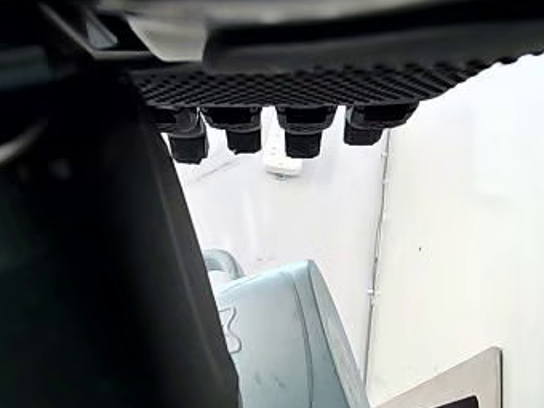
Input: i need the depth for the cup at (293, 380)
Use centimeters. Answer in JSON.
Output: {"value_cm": 15.8}
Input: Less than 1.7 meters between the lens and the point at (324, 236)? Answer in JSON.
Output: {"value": true}
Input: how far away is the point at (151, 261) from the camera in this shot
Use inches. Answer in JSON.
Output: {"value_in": 2.2}
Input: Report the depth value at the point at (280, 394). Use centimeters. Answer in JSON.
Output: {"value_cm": 15.8}
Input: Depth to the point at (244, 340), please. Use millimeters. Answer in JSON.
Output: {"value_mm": 161}
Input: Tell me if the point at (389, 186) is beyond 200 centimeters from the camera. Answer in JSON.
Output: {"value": false}
